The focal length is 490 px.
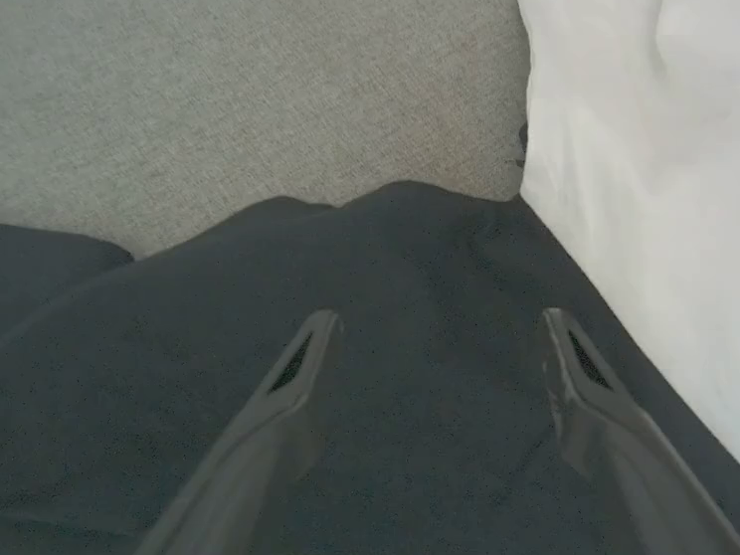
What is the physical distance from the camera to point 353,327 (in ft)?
0.616

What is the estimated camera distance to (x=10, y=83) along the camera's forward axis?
0.234 meters

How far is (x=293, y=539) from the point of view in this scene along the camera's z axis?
17.3 cm

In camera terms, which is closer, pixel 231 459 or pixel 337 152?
pixel 231 459

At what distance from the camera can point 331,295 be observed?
0.191 m

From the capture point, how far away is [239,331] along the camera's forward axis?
18.9 cm

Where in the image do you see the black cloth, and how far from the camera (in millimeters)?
(422,405), 181 millimeters

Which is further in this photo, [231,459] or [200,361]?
[200,361]

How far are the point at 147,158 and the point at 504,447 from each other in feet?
0.598

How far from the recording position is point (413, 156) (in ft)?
0.682

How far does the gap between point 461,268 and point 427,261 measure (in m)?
0.014

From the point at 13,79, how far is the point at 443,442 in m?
0.242

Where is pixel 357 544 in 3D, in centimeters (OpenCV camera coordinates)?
(-0.4, 9.1, 17.2)

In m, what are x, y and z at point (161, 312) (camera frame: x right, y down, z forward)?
(-0.074, 0.013, 0.192)

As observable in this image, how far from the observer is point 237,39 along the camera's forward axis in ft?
0.767

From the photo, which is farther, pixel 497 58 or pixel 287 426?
pixel 497 58

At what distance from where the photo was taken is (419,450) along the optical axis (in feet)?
0.584

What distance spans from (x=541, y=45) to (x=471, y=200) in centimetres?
8.4
